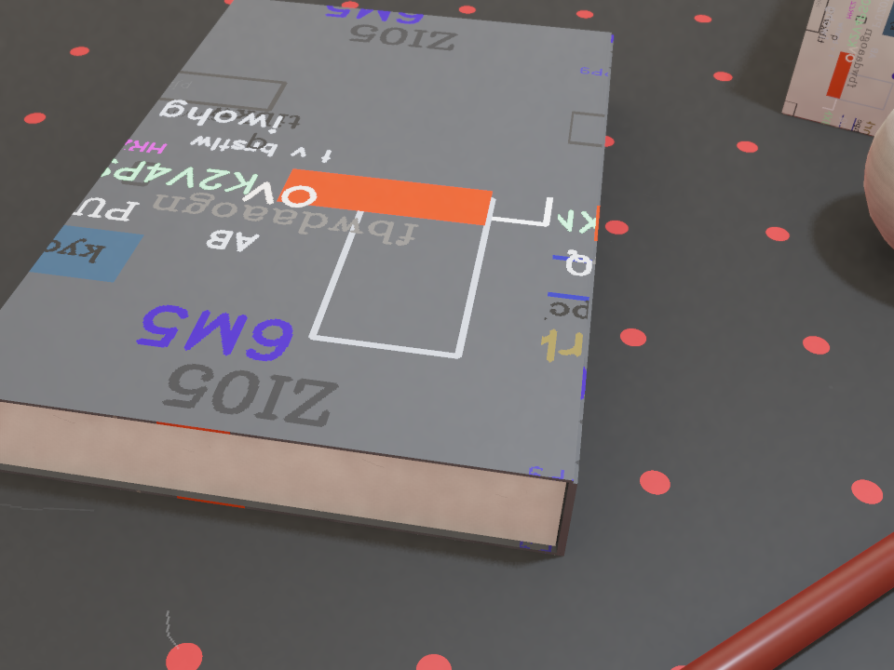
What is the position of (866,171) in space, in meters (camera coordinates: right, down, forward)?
(0.140, -0.055, 0.323)

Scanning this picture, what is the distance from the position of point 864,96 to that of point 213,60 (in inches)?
10.14

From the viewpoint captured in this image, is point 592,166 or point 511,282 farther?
point 592,166

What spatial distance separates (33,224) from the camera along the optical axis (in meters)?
0.341

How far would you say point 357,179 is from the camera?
12.31 inches

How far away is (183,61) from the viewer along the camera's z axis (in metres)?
0.430

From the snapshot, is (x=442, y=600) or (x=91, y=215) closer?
(x=442, y=600)

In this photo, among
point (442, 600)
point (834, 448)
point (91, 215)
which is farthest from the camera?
point (91, 215)

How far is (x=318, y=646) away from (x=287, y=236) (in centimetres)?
12.2

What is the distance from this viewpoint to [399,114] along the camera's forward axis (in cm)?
34.2

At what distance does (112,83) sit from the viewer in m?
0.415

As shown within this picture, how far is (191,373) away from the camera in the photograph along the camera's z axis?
24.7cm

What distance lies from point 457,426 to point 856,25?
251mm

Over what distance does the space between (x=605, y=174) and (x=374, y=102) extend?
9.3 cm

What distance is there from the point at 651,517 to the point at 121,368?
5.64 inches

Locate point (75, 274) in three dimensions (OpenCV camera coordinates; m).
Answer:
(-0.105, -0.017, 0.275)

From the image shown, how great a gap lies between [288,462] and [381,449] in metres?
0.027

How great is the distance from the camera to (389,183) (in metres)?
0.311

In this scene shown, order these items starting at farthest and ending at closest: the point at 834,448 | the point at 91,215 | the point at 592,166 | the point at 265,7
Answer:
1. the point at 265,7
2. the point at 592,166
3. the point at 91,215
4. the point at 834,448

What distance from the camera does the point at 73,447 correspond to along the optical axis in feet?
0.826

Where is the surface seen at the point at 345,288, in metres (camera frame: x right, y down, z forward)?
(-0.029, -0.013, 0.273)

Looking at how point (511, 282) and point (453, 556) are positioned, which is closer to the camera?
point (453, 556)

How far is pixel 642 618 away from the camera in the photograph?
0.234 meters
